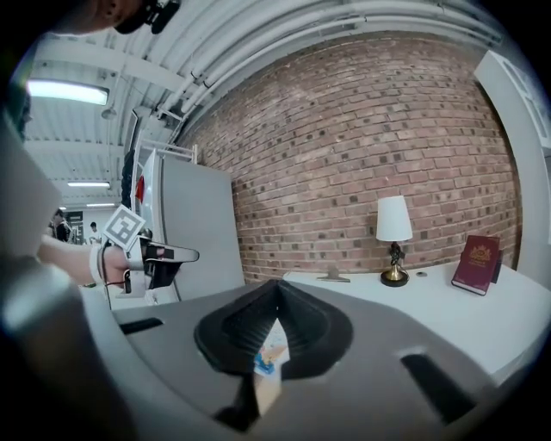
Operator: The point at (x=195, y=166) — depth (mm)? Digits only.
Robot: 690
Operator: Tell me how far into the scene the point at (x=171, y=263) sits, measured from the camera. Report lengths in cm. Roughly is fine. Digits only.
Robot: 21
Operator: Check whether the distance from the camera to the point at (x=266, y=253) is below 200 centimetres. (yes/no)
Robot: yes
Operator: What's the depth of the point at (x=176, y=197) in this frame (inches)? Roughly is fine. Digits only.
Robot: 23
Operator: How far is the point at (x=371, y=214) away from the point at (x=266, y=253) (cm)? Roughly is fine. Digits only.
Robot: 70
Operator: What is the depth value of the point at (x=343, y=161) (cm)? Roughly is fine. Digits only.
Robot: 63
